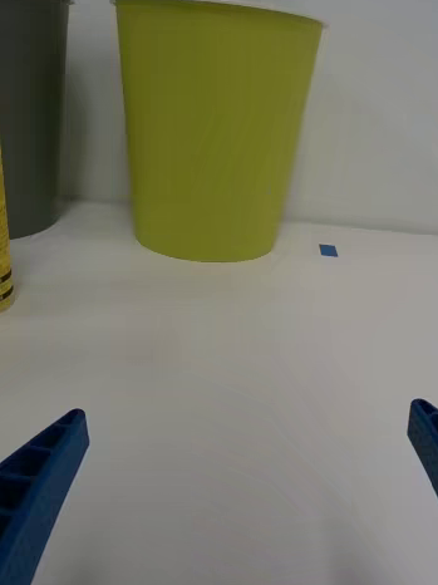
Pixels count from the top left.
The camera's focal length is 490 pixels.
1. the depth at the gray bin near (11, 98)?
(A) 452 millimetres (B) 288 millimetres (C) 710 millimetres (D) 1114 millimetres
A
2. What's the difference between how far the surface at (272, 301) is and how far the surface at (42, 339) is from the camera?
(A) 56 millimetres (B) 81 millimetres (C) 39 millimetres
B
3. In this picture, how far from the camera is the light green bin near (216, 124)?
(A) 733 millimetres (B) 431 millimetres
B
4. For this image, is the camera closer to the surface at (45, 280) or not, when compared with the surface at (404, 236)?
(A) No (B) Yes
B
5. Judge whether the surface at (19, 155) lies more than 340 millimetres away from the camera.
(A) Yes (B) No
A
6. Need to know how much deeper the surface at (60, 73) is than the surface at (211, 487).
(A) 58 millimetres (B) 159 millimetres (C) 263 millimetres (D) 96 millimetres
C
